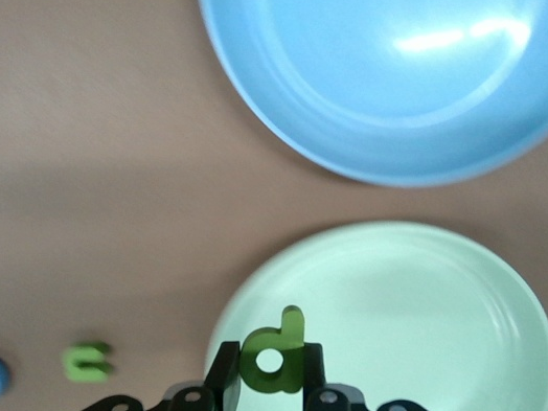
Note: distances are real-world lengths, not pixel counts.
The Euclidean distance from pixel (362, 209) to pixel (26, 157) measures 7.6 in.
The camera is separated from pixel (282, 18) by 8.1 in.
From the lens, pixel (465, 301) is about 9.0 in away.
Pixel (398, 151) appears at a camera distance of 8.4 in.
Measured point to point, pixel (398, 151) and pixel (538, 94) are 3.0 in apart.
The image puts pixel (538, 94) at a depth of 8.0 in.
